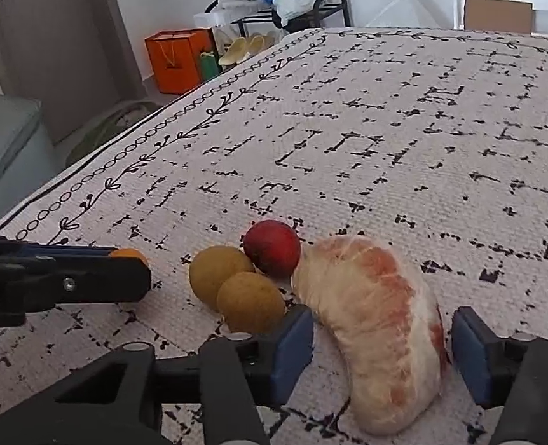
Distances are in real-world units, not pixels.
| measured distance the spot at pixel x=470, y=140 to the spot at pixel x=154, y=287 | 185 mm |
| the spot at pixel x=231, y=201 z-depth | 255 mm |
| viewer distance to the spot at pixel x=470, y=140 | 244 mm |
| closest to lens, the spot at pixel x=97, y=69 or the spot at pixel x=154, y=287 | the spot at pixel x=154, y=287 |
